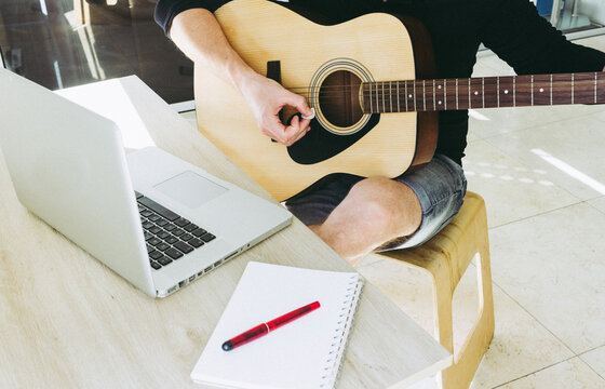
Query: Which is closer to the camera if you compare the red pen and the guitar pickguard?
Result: The red pen.
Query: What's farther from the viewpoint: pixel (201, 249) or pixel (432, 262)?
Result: Pixel (432, 262).
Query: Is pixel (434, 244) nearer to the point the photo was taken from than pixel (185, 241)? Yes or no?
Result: No.
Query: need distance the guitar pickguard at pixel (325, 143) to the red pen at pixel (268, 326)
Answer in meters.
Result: 0.61 m.
